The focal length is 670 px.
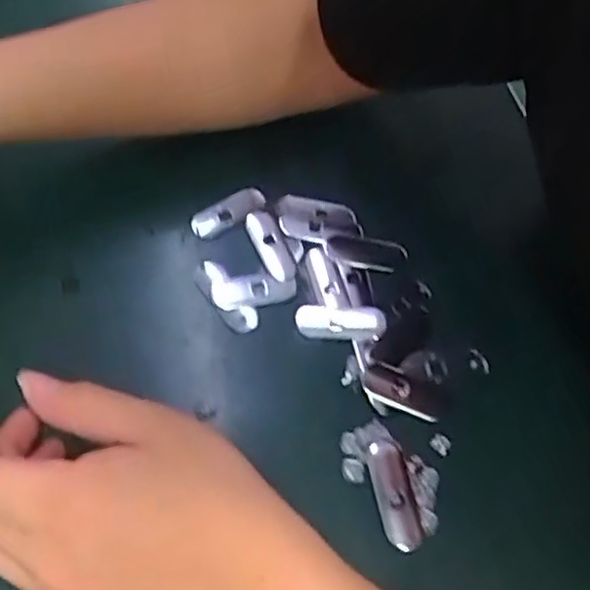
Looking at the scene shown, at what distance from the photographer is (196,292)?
0.396m

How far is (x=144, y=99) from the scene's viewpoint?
376mm

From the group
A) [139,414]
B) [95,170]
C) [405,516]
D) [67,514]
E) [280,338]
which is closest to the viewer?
[67,514]

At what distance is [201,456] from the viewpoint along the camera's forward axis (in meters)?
0.295

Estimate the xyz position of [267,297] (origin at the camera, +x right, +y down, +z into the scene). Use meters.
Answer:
(-0.016, 0.001, 0.397)

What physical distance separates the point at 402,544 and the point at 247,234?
19.2 centimetres

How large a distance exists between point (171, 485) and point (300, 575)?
6.3 centimetres

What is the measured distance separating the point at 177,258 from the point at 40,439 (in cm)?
12.8

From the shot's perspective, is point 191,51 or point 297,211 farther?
point 297,211

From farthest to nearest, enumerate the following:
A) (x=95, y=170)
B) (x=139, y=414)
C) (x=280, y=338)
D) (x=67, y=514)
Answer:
(x=95, y=170), (x=280, y=338), (x=139, y=414), (x=67, y=514)

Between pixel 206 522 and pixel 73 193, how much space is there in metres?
0.266

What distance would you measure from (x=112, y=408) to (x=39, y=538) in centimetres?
6.0

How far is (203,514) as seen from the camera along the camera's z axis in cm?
27.9

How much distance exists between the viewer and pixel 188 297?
0.394 m

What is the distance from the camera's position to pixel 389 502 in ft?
1.149

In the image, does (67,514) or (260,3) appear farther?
(260,3)

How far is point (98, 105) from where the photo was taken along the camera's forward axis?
36.5 centimetres

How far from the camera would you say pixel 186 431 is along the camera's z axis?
30.3cm

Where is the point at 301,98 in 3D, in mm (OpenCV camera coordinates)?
(4, -122, 412)

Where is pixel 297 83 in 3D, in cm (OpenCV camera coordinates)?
(0.1, -12.9, 40.3)

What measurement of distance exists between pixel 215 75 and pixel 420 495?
0.255 metres

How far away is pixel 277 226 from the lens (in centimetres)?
41.3

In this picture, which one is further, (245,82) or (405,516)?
(245,82)
